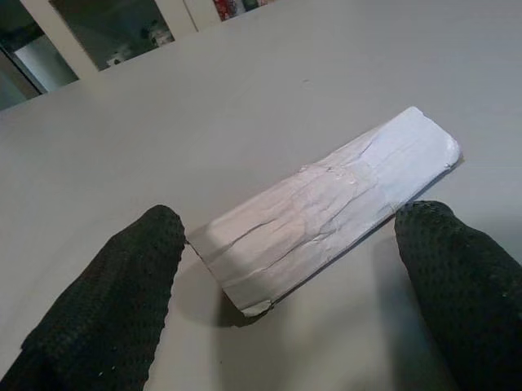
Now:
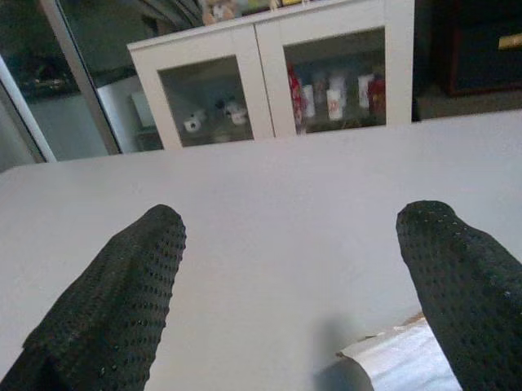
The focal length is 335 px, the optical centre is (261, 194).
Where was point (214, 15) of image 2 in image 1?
out of view
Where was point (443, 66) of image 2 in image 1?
out of view
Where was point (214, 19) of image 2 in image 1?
out of view
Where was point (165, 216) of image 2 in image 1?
on the gripper
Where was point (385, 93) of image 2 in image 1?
out of view
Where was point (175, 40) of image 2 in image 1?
out of view
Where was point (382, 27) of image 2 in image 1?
out of view
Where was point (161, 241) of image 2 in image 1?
on the gripper
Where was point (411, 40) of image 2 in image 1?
out of view
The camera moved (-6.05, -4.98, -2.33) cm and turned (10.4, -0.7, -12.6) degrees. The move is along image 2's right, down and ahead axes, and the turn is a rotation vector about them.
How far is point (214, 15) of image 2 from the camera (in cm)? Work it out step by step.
Match in image 1: out of view, so can't triangulate
Depth ≈ 104.7 cm
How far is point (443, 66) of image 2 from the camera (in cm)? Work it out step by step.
Match in image 1: out of view, so can't triangulate
Depth ≈ 86.4 cm
